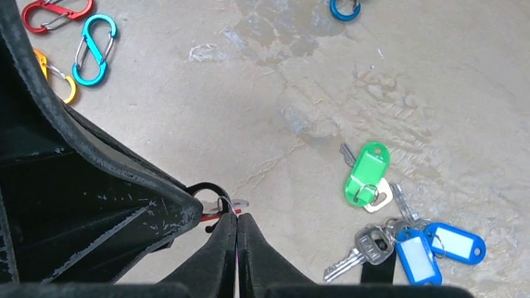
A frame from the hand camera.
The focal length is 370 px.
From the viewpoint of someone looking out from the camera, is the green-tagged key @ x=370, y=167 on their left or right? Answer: Right
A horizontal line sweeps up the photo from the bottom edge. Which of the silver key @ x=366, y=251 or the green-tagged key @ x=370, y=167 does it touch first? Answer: The silver key
